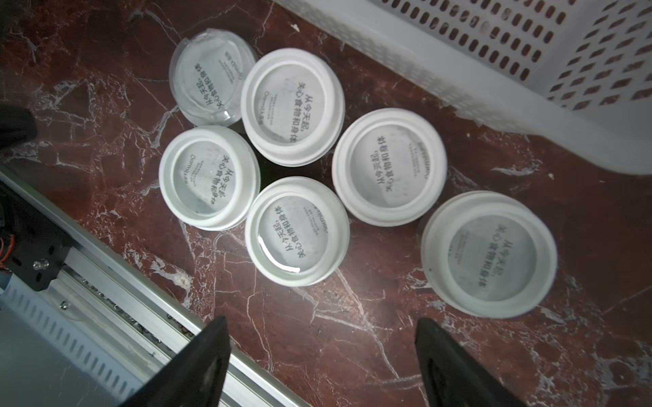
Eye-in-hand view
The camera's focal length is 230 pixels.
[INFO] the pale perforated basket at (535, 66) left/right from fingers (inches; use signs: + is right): +7
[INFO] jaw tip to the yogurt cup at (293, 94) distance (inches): 5
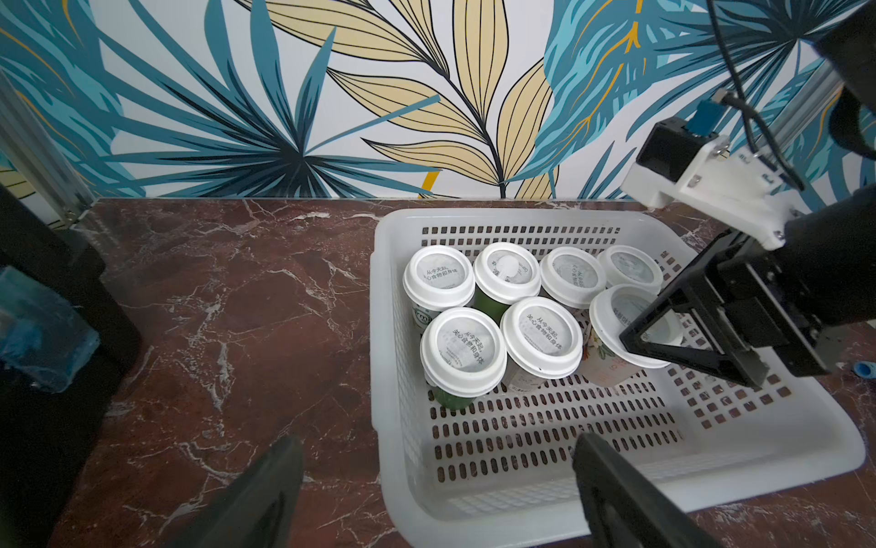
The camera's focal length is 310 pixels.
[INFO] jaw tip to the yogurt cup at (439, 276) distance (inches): 8
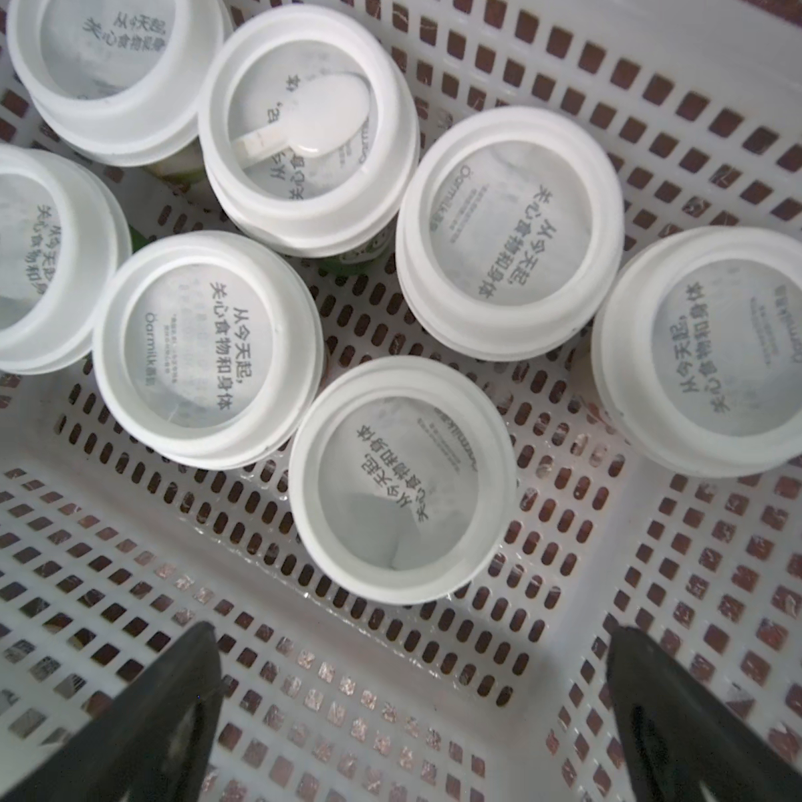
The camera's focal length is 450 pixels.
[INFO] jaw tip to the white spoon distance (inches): 6
